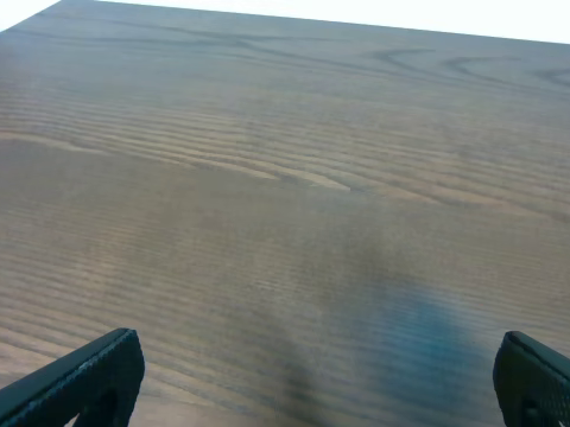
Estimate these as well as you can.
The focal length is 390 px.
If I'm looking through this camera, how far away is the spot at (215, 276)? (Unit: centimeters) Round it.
26 centimeters.
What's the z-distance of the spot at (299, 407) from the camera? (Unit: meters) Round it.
0.20 meters.
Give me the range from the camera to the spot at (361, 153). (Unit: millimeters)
346 millimeters.
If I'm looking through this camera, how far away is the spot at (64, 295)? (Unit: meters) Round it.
0.26 meters.
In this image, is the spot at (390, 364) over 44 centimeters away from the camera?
Nope.
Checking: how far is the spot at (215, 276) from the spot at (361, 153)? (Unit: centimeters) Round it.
17 centimeters.
